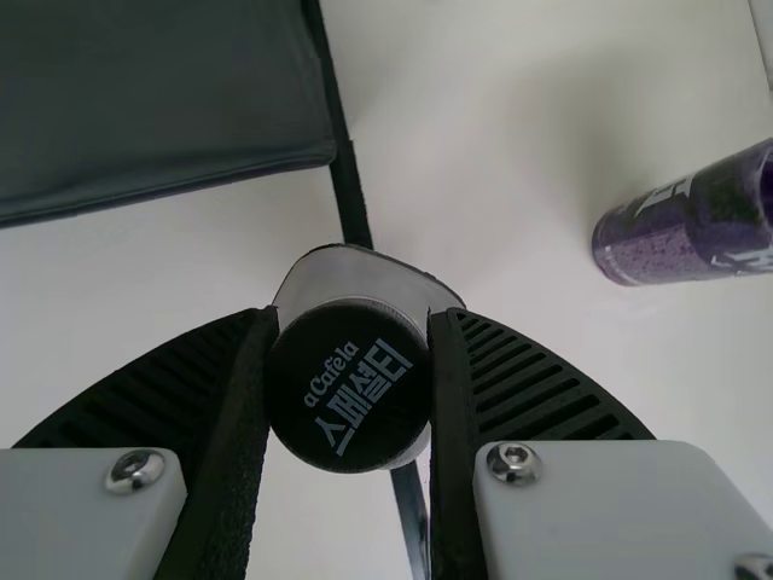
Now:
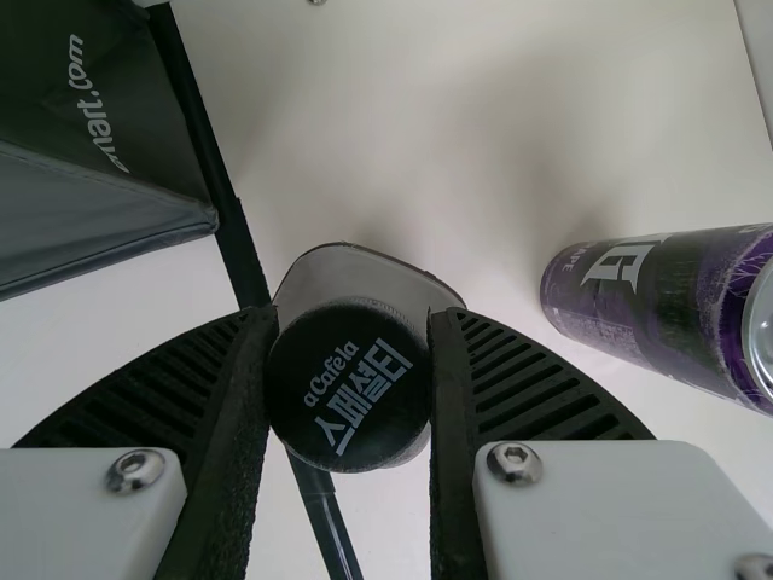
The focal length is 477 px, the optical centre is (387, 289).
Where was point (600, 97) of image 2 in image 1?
[647, 94]
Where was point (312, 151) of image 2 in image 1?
[414, 110]
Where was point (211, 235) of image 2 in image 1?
[326, 166]
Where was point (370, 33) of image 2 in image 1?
[469, 26]
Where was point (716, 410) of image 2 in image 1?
[735, 359]
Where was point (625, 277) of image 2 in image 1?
[677, 191]
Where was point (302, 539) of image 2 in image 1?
hidden
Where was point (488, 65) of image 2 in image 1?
[559, 61]
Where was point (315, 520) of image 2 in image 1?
hidden
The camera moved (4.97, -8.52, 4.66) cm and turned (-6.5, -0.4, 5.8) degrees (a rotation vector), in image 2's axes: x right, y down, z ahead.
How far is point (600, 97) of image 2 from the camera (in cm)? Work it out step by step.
In image 1: (647, 94)
Lens distortion: small
Corrected for the turn = (647, 94) rotated by (6.5, 0.4, -5.8) degrees = (642, -1)
Shift in y = -1 - 97 = -98 px
Pixels from centre = -1 - 289 = -290 px
Depth = (focal length * move down - pixels from centre * move ahead) / shift = (477 * (-8.52) - (-290) * 4.66) / (-98) = (-4064.04 - (-1351.4)) / (-98) = -2712.64 / (-98) = 27.7 cm
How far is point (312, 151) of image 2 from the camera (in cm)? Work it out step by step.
In image 1: (414, 110)
Lens distortion: small
Corrected for the turn = (414, 110) rotated by (6.5, 0.4, -5.8) degrees = (397, 43)
Shift in y = 43 - 151 = -108 px
Pixels from centre = 43 - 289 = -246 px
Depth = (focal length * move down - pixels from centre * move ahead) / shift = (477 * (-8.52) - (-246) * 4.66) / (-108) = (-4064.04 - (-1146.36)) / (-108) = -2917.68 / (-108) = 27.0 cm
